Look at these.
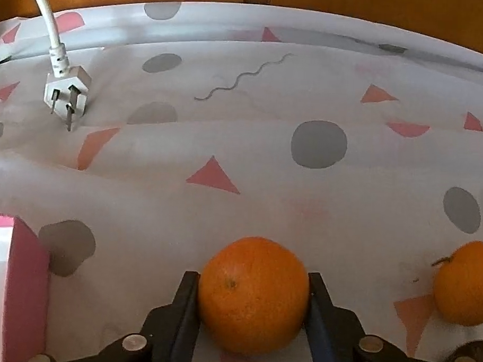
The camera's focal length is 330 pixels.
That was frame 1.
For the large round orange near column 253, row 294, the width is 4 cm.
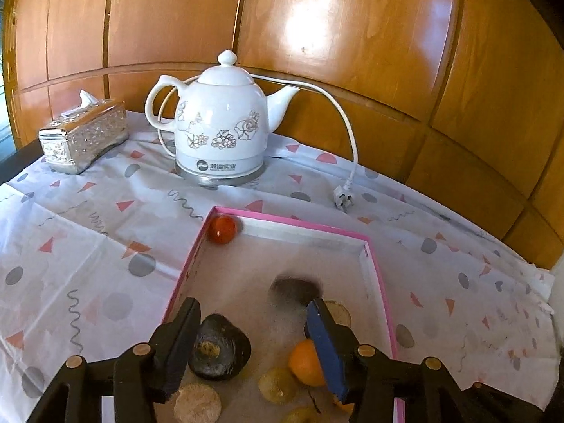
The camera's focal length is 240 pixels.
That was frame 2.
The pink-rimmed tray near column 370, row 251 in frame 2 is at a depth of 24 cm.
